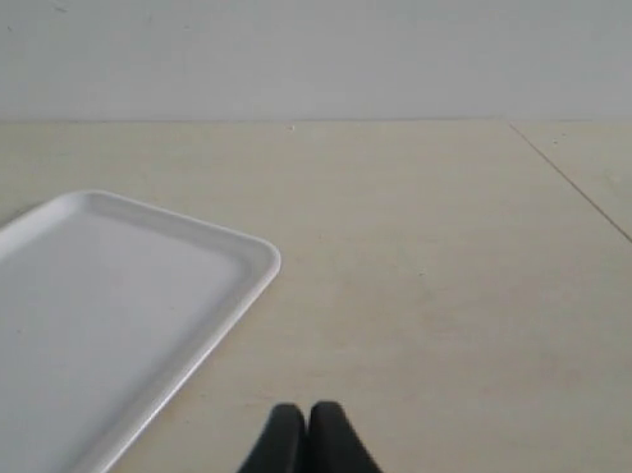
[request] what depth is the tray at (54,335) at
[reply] 14.7 inches
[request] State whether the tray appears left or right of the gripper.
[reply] left
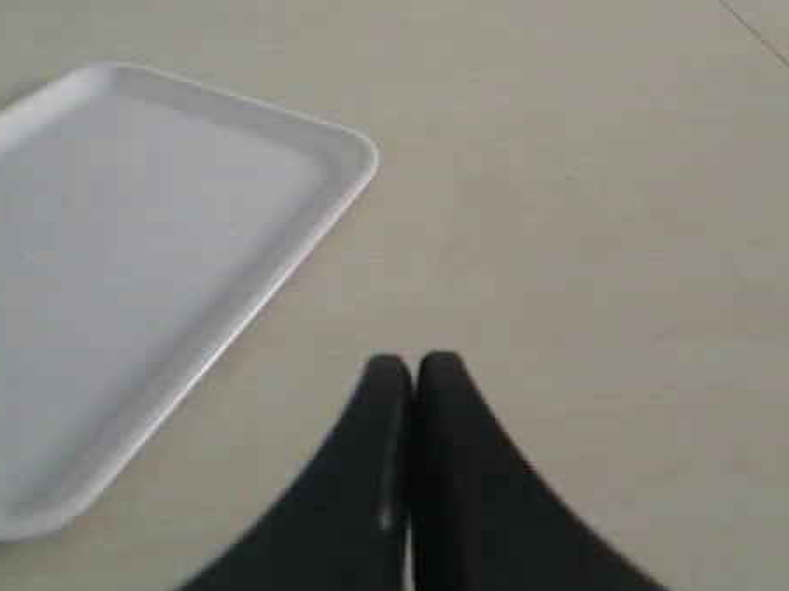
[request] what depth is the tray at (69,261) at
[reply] 14.7 inches
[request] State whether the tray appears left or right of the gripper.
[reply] left
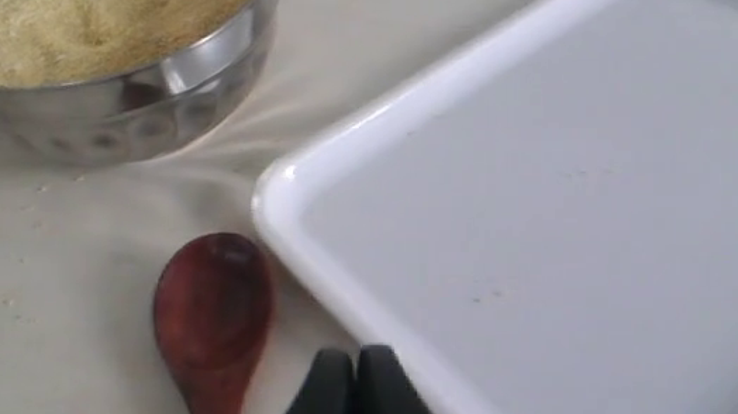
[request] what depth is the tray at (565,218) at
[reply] 10.1 inches
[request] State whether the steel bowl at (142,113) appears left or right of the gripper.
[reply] left
